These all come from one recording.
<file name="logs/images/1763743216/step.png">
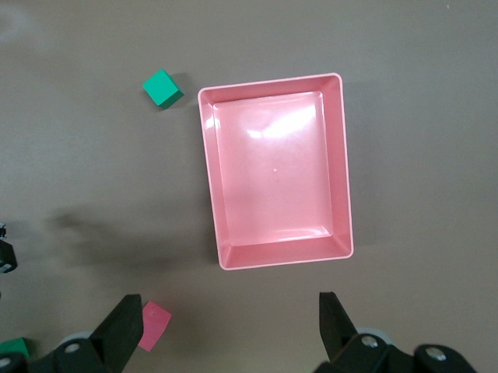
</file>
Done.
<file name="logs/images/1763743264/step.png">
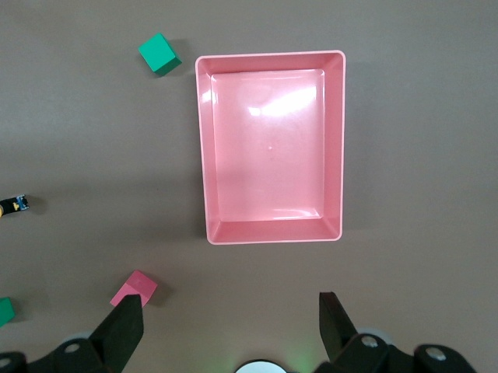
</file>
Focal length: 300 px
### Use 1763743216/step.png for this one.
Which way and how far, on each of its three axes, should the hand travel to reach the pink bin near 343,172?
Right 17.7 centimeters, then up 4.3 centimeters, then forward 36.9 centimeters.

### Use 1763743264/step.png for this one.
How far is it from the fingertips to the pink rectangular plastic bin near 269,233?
~41.0 centimeters.

